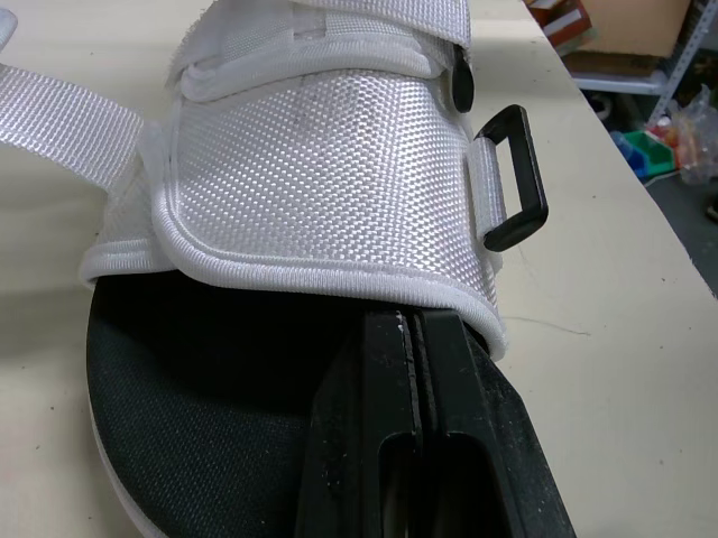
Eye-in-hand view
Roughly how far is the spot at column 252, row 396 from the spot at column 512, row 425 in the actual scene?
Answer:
6.1 centimetres.
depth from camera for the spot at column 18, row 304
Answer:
11.9 centimetres.
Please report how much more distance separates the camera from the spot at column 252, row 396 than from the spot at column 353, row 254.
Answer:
2.0 centimetres.
